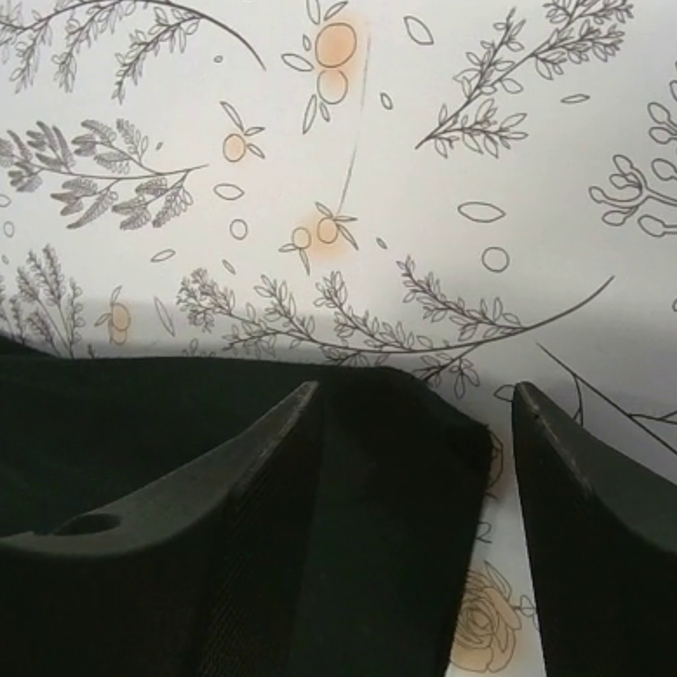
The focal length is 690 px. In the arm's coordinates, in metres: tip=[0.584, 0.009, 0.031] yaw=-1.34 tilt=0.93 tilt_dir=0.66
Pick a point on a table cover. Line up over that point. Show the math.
Table cover: at (625, 145)
Going straight down, the gripper lands at: (449, 386)
Offset right in the image ≈ 0.040 m
Offset up in the image ≈ 0.053 m
Image right, in the arm's axes = (cos(yaw), sin(yaw)) = (cos(-1.34), sin(-1.34)) = (0.229, -0.973)
Image up, in the arm's axes = (-sin(yaw), cos(yaw)) = (0.973, 0.229)
Move = offset right · image right + offset up · image up = 0.040 · (0.229, -0.973) + 0.053 · (0.973, 0.229) = (0.061, -0.027) m
Goal = tip + move = (0.584, 0.009) + (0.061, -0.027) = (0.645, -0.018) m
Distance to move = √(0.061² + (-0.027)²) = 0.067 m
Lined up already (within 0.02 m)? 0.067 ≥ 0.02, so no
